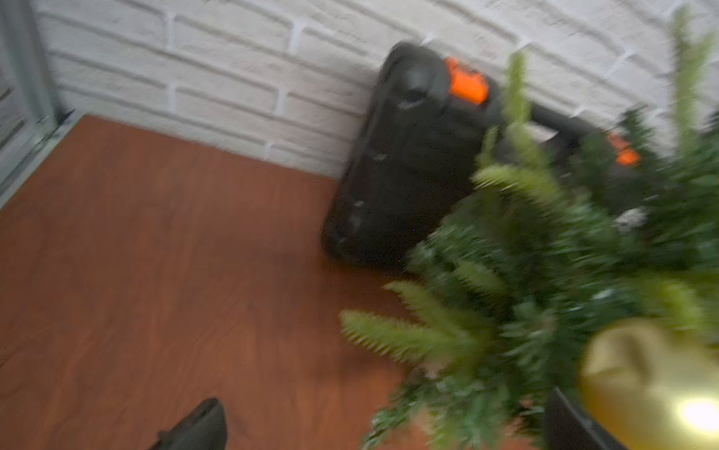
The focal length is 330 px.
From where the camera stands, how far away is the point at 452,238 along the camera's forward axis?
0.274 meters

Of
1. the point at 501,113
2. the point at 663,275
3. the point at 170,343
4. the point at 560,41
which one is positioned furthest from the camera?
the point at 560,41

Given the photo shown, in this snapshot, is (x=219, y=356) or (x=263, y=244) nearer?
(x=219, y=356)

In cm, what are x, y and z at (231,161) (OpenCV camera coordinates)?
(-19.5, -9.1, 52.2)

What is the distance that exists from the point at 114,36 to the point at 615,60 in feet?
2.299

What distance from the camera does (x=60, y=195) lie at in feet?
1.338

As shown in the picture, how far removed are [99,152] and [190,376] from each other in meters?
0.312

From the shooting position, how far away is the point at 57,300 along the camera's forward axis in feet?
1.131

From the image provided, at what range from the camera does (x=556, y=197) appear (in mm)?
198

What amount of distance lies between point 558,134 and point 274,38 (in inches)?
14.51

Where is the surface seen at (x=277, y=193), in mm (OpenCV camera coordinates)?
(-124, -44, 513)

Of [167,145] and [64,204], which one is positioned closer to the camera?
[64,204]

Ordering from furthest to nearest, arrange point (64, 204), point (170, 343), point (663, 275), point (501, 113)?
point (64, 204) → point (170, 343) → point (501, 113) → point (663, 275)

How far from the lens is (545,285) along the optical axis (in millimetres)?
224

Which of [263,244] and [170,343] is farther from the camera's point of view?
[263,244]

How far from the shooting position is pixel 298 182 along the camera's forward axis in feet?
1.781

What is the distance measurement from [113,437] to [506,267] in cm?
36.0

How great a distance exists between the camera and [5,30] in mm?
387

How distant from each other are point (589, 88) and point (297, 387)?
0.595 metres

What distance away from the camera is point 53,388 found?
30.5cm

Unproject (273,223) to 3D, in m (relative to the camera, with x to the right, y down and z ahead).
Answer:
(-0.120, -0.002, 0.479)

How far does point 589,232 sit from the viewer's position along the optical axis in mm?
166

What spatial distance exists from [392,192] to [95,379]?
321 mm
